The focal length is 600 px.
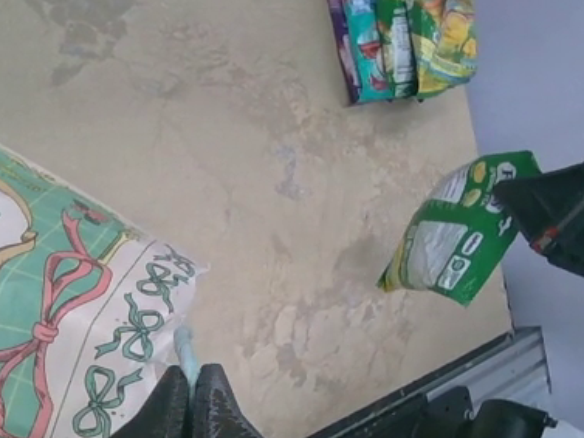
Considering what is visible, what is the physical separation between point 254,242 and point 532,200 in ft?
0.808

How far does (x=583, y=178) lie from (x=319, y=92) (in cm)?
31.3

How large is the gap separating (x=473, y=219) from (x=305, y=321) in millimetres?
200

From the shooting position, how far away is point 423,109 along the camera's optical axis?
2.605 ft

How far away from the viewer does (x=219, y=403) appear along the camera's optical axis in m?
0.112

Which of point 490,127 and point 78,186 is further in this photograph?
point 490,127

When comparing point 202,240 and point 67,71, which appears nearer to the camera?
point 67,71

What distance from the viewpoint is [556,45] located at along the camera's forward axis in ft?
2.673

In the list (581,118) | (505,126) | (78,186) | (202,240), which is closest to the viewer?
(78,186)

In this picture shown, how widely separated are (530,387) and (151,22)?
2.264 feet

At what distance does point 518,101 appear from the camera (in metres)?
0.860

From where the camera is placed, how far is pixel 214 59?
0.585 m

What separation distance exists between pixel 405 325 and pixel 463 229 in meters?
0.239

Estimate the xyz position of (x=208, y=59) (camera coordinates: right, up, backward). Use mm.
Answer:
(-80, 150, -580)

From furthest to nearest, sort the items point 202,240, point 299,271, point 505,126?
point 505,126 > point 299,271 > point 202,240

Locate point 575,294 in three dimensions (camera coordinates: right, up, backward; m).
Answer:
(0.381, -0.104, -0.847)

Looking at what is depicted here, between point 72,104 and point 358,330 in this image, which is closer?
point 72,104

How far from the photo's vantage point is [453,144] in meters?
0.825

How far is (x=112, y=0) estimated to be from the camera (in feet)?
1.712

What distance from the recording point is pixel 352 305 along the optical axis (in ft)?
2.166

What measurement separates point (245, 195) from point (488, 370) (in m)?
0.431

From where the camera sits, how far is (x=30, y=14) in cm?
47.1

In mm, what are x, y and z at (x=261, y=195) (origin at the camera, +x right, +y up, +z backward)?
(-32, 22, -599)
